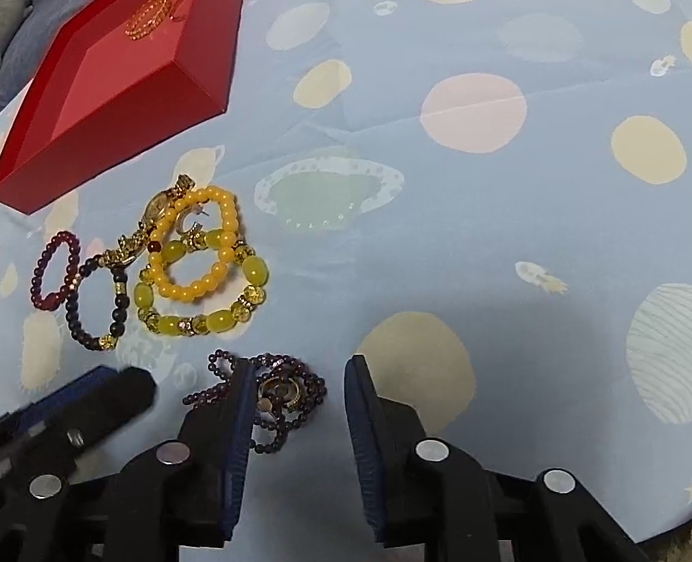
- Estimate the camera's range to point [486, 406]. No need to be exact.
- It's roughly 136 mm from the lens.
- How far does the camera sit from point [309, 152]? No need to be exact.
- It's 197 mm away.
- which one is more distant point [322, 320] or point [613, 429]
- My answer is point [322, 320].
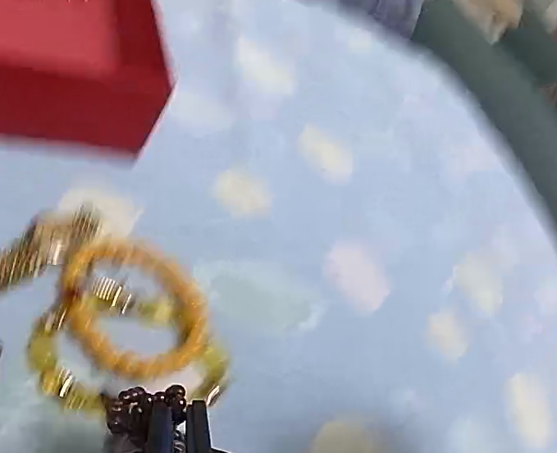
- Estimate the camera's range to point [48, 274]. No need to be exact.
- It's roughly 186 mm from the lens.
- How far does the camera sit from point [548, 318]? No need to be exact.
- It's 441 mm away.
- which one is more distant point [335, 127] or point [347, 258]
- My answer is point [335, 127].
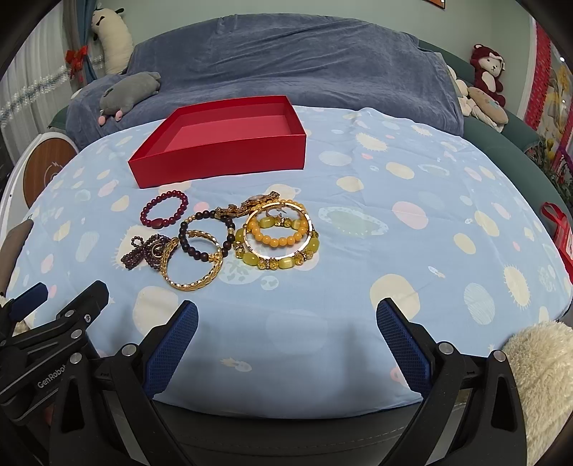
- Estimate the camera's range to point [422, 240]. No need to be exact.
- It's roughly 206 mm from the lens.
- How far does the camera sit from point [328, 426]? No need to be exact.
- It's 106 mm away.
- which one is more distant point [470, 194] or point [433, 351]
- My answer is point [470, 194].
